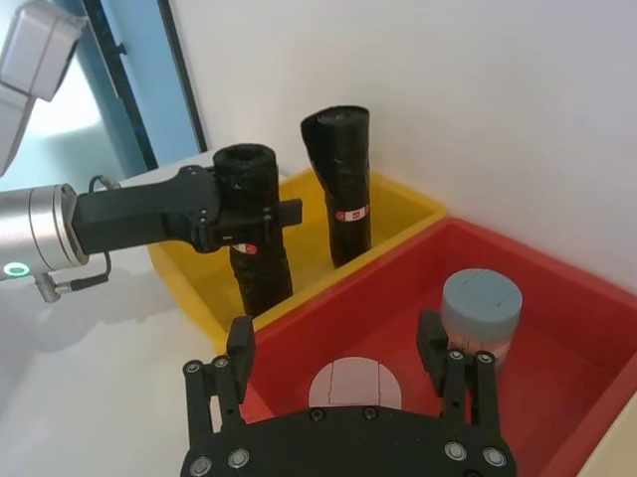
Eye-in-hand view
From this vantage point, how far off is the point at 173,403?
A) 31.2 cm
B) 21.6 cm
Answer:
A
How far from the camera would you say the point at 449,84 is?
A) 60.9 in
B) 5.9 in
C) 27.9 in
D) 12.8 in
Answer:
D
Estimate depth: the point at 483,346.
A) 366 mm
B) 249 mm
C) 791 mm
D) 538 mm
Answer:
B
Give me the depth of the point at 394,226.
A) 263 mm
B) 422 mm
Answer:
B
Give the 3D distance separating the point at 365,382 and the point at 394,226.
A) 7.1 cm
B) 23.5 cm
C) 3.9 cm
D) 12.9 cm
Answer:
B
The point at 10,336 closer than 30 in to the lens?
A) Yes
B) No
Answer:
A
